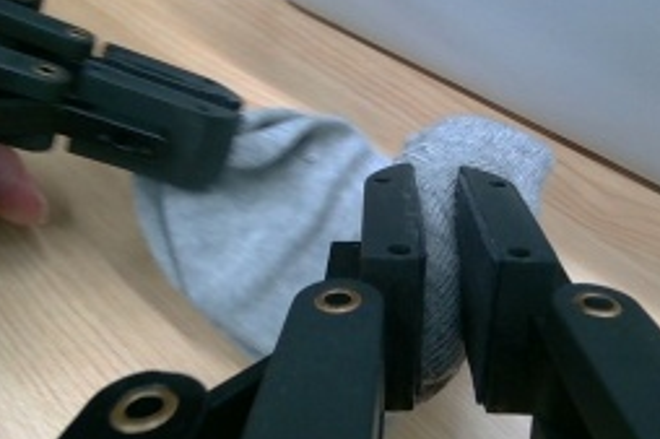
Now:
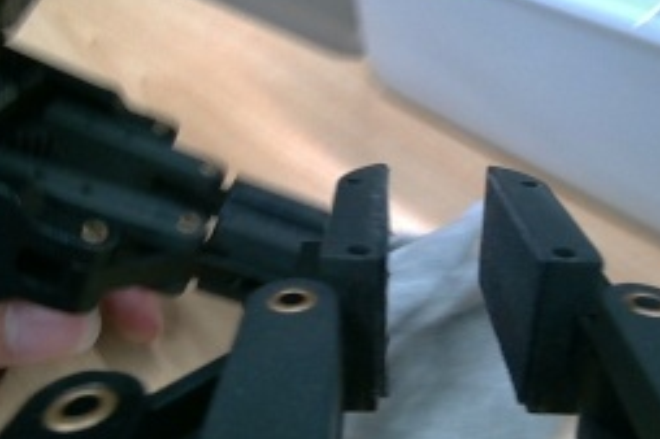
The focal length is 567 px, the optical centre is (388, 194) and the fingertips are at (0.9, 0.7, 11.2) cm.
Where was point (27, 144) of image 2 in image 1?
out of view
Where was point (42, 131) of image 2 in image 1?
out of view
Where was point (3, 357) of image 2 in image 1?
out of view
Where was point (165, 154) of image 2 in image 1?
[24, 14]
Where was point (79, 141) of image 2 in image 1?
out of view
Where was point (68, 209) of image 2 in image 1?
out of view
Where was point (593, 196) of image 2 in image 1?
[504, 108]
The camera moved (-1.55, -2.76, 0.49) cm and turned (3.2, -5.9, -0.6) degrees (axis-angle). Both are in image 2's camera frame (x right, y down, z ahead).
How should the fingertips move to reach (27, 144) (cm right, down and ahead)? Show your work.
Same point in image 1: out of view, so can't triangulate
Estimated depth ≈ 13.7 cm
Right of the camera = (x - centre x) · depth / focal length = (27 - 388) · 13.7 / 567 = -8.7 cm
Down from the camera = (y - centre y) · depth / focal length = (144 - 194) · 13.7 / 567 = -1.2 cm
From the fingertips = (right, down, depth) - fingertips = (-8.7, -1.2, 13.7) - (0.9, 0.7, 11.2) = (-9.6, -1.9, 2.5) cm
If I closed now, would that point be between the fingertips? no
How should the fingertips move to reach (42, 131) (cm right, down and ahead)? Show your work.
Same point in image 1: out of view, so can't triangulate
Estimated depth ≈ 14.1 cm
Right of the camera = (x - centre x) · depth / focal length = (42 - 388) · 14.1 / 567 = -8.6 cm
Down from the camera = (y - centre y) · depth / focal length = (131 - 194) · 14.1 / 567 = -1.6 cm
From the fingertips = (right, down, depth) - fingertips = (-8.6, -1.6, 14.1) - (0.9, 0.7, 11.2) = (-9.5, -2.3, 2.9) cm
If I closed now, would that point be between the fingertips? no
